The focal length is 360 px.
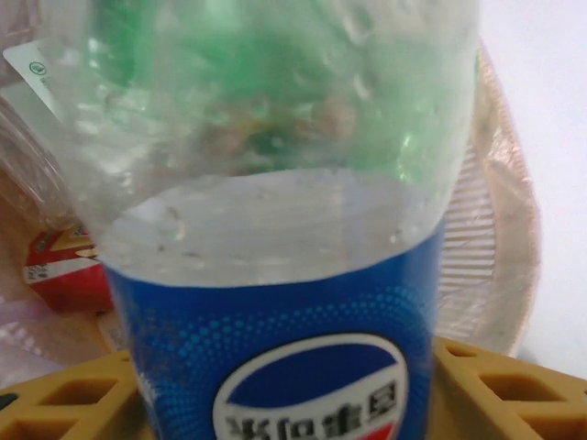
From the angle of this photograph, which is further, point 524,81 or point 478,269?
point 524,81

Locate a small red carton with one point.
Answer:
(60, 269)

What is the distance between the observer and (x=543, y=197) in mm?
494

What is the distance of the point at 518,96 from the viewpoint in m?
0.439

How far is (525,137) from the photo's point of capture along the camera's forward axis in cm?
46.3

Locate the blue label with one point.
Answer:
(276, 321)

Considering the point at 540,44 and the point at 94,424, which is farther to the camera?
the point at 540,44

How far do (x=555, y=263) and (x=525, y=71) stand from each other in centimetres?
29.8

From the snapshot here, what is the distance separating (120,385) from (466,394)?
0.209 feet

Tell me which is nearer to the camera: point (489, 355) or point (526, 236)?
point (489, 355)

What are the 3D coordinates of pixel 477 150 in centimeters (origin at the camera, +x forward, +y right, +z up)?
(22.5, 11.8, 4.3)

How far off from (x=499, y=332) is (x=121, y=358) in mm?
182

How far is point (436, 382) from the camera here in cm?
7.6

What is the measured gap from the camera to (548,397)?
0.209 feet

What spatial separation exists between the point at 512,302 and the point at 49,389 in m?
0.207

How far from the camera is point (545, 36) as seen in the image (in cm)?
38.8

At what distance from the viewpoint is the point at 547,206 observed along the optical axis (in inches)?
19.59

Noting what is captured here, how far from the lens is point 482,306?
199 millimetres

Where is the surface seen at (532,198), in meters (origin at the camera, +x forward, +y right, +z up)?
(0.212, 0.144, 0.013)
